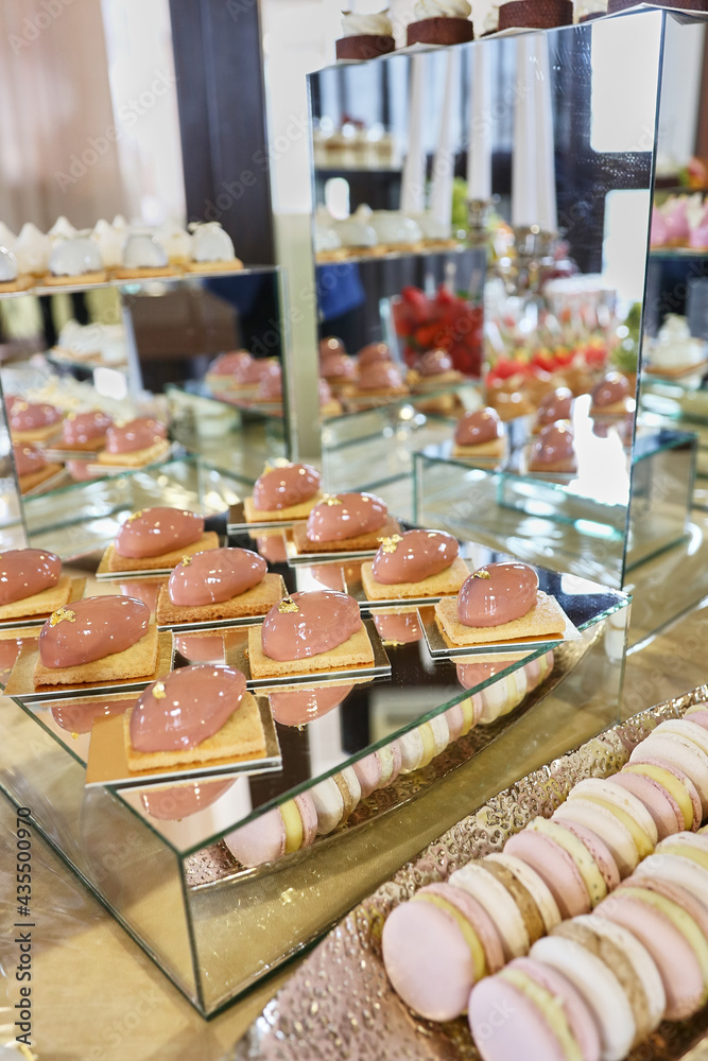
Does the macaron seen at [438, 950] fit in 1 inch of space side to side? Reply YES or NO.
NO.

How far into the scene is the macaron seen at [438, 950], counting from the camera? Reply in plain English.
The image puts the macaron seen at [438, 950] at a depth of 16.2 inches.

